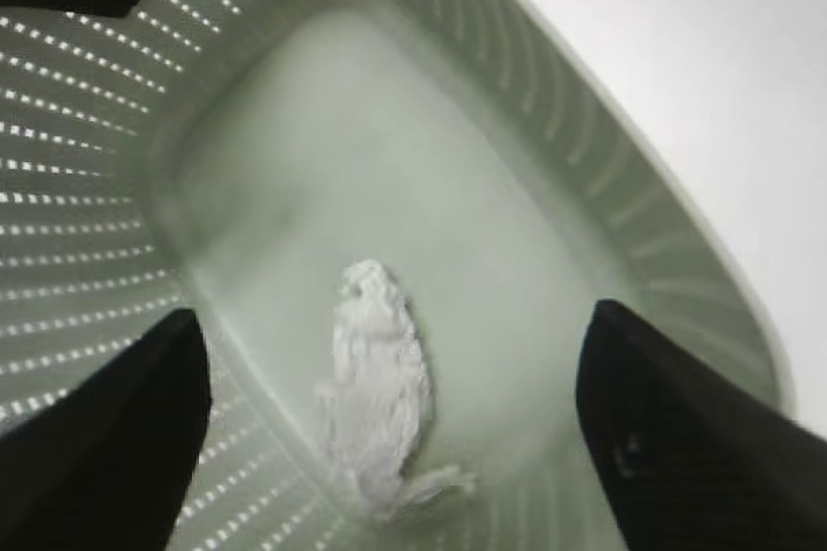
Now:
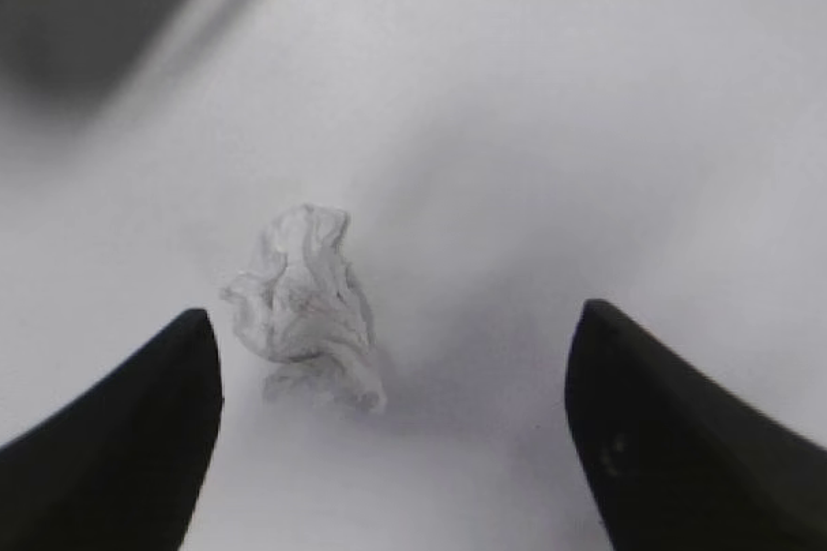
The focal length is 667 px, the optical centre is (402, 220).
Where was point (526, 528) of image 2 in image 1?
out of view
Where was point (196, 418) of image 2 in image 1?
on the gripper
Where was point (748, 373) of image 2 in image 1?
out of view
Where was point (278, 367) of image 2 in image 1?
out of view
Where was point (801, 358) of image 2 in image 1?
out of view
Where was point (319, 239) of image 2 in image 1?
out of view
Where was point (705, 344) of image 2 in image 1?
out of view
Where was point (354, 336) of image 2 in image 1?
out of view
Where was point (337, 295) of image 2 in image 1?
out of view
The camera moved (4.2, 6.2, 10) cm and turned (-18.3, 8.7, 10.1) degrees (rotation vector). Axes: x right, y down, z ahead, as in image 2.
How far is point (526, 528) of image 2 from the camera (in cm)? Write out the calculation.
Same point in image 1: out of view, so can't triangulate
Depth ~ 18.3 cm
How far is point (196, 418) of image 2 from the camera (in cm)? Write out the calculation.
Same point in image 1: it moves with the camera, so can't triangulate
Depth ~ 10.8 cm
